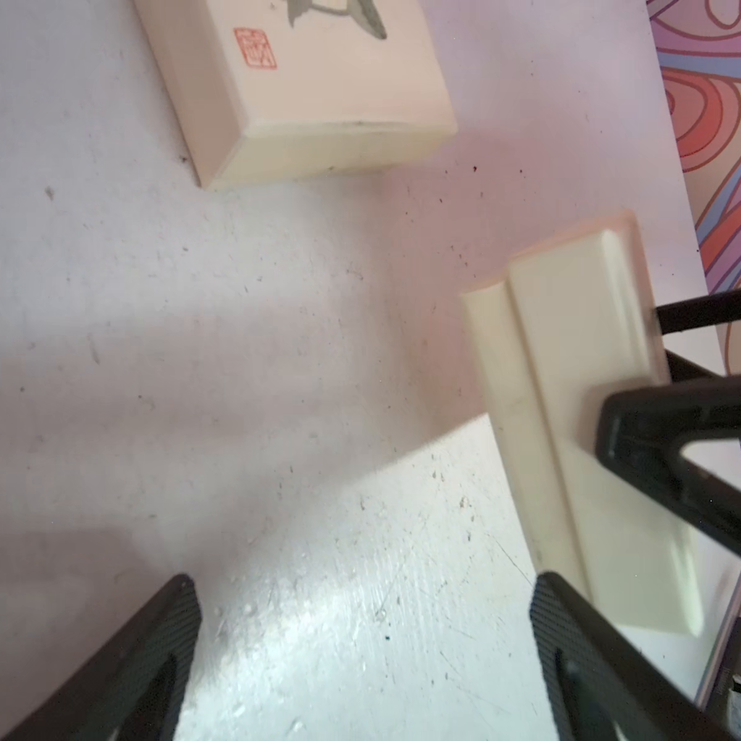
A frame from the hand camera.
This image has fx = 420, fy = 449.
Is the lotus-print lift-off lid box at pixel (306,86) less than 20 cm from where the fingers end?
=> yes
